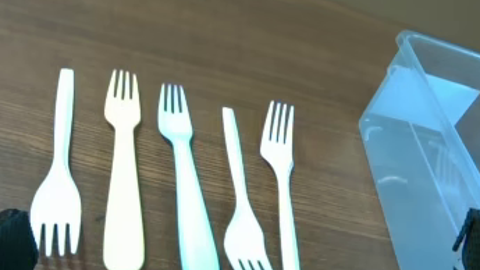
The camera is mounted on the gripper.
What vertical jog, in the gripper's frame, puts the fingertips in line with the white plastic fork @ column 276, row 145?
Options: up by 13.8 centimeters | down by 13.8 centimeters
down by 13.8 centimeters

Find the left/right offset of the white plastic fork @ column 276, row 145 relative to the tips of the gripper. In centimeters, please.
right by 1.9 centimeters

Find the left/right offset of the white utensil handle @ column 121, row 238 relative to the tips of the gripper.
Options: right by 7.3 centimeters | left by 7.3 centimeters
left by 7.3 centimeters

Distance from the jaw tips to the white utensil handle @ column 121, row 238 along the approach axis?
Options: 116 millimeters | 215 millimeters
116 millimeters

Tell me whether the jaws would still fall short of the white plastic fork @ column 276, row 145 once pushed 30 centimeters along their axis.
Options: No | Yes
No

